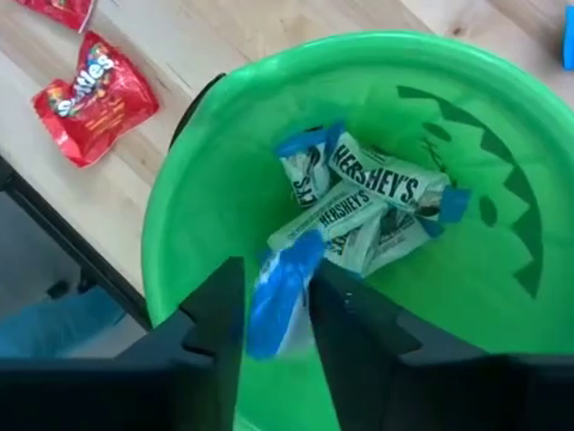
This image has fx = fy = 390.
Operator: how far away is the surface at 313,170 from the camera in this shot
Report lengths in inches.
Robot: 8.2
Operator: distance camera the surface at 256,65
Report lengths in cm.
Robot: 12.8
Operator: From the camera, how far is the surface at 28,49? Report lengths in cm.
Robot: 27.2
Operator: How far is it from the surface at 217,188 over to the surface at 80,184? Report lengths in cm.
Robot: 17.5
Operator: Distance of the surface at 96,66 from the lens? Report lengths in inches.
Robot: 10.1
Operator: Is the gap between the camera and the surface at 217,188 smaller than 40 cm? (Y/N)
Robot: Y.
